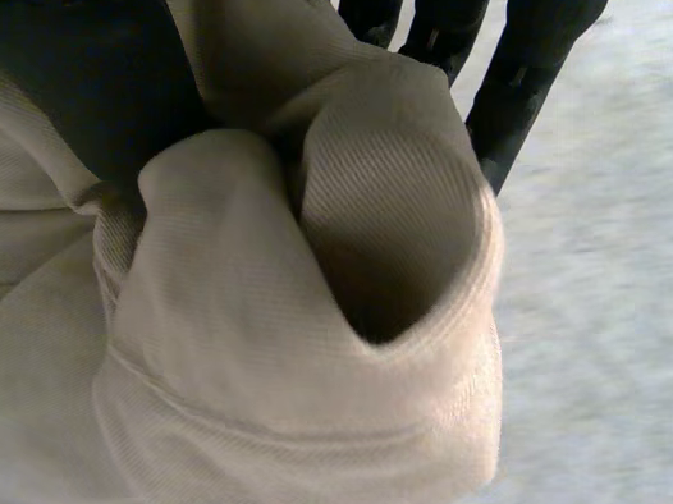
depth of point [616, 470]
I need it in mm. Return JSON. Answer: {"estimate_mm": 523}
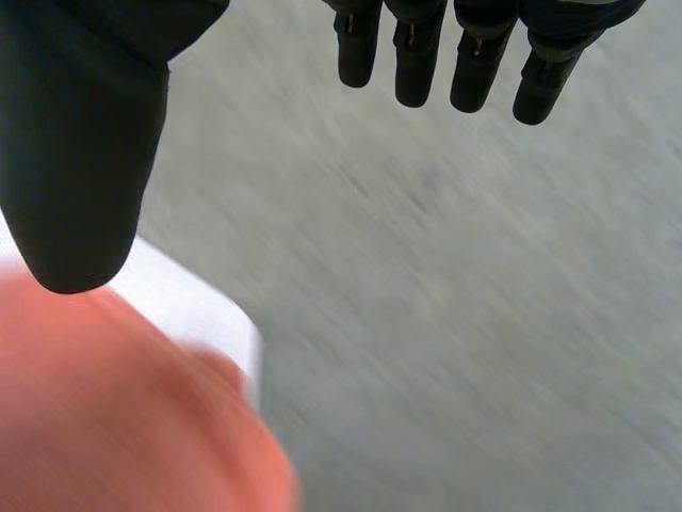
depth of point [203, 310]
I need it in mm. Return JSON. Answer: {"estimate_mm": 455}
